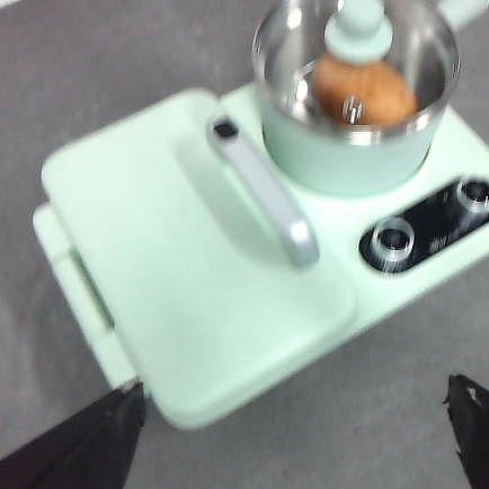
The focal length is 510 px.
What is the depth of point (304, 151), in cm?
39.6
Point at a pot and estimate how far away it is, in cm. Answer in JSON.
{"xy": [345, 160], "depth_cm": 38.9}
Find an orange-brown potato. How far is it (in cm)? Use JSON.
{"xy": [374, 83], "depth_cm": 38.5}
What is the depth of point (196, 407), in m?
0.352
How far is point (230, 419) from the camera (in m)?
0.428
